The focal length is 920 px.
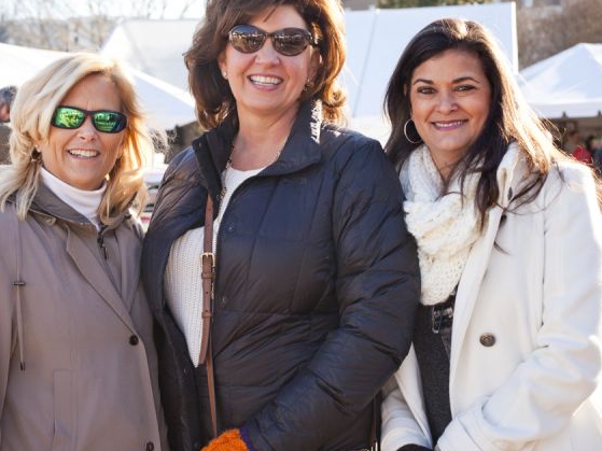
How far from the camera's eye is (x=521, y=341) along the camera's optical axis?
92.2 inches

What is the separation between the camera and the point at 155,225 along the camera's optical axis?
8.78 feet

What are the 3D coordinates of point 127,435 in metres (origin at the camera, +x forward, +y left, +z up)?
(2.51, 0.48, -0.58)

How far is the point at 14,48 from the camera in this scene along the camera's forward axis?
69.4ft

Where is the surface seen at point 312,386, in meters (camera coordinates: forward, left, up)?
(2.31, -0.03, -0.41)

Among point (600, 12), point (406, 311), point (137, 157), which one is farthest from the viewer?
point (600, 12)

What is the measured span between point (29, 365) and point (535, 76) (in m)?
20.8

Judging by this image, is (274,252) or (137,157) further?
(137,157)

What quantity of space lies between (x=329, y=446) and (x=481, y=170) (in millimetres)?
827

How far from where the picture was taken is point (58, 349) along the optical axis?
2441 millimetres

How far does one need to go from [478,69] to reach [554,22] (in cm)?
4420

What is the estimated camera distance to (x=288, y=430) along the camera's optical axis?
2311 millimetres

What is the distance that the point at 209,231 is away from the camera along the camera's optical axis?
8.18 feet

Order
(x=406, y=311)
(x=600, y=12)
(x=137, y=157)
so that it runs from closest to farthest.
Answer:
(x=406, y=311), (x=137, y=157), (x=600, y=12)

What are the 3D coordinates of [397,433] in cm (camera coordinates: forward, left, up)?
(245, -26, -55)

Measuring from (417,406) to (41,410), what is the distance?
1.00m

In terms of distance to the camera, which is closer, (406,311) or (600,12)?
(406,311)

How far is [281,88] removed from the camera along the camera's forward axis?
2587 millimetres

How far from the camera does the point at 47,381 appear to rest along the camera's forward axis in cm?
244

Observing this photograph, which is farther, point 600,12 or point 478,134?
point 600,12

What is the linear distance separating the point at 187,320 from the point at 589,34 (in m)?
42.1

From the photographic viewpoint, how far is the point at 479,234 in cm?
235

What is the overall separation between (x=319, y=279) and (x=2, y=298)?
83 cm
